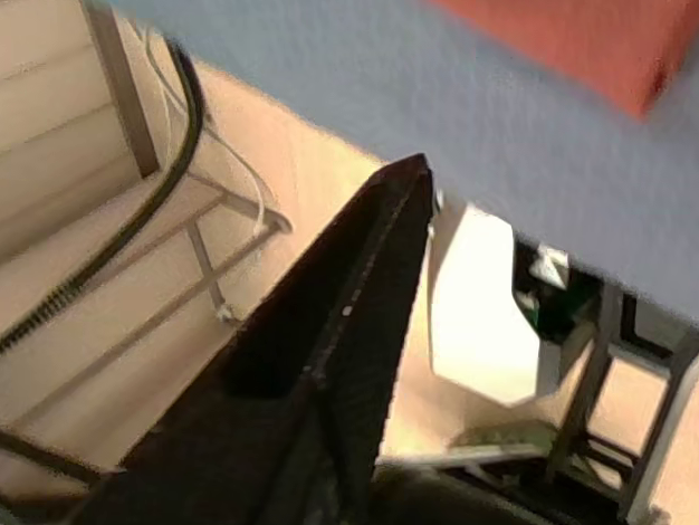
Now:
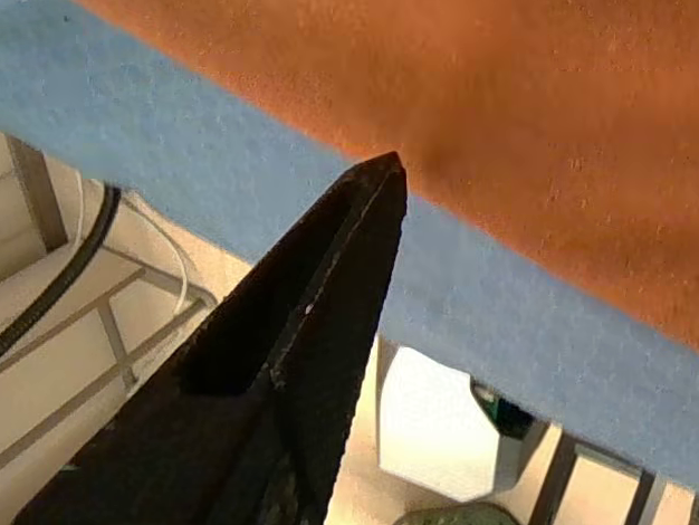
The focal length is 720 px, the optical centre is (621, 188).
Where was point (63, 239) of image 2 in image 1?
[154, 166]
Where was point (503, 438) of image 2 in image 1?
[543, 344]
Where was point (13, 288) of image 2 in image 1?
[114, 209]
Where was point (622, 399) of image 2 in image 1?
[562, 175]
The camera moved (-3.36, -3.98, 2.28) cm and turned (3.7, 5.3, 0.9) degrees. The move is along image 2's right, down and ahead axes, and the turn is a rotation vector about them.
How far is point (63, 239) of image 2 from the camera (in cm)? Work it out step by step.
Match in image 1: (154, 166)
Lens distortion: too large to triangulate
Estimated depth ≈ 146.2 cm
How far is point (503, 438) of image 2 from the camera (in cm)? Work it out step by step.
Match in image 1: (543, 344)
Lens distortion: small
Without the rotation = (543, 344) rotated by (-3.7, -5.3, -0.9) degrees = (476, 398)
Shift in y = 398 - 438 = -40 px
Pixels from centre = 398 - 188 = 210 px
Depth = (focal length * move down - pixels from centre * move ahead) / shift = (720 * (-3.98) - 210 * 2.28) / (-40) = (-2865.6 - 478.8) / (-40) = -3344.4 / (-40) = 83.6 cm
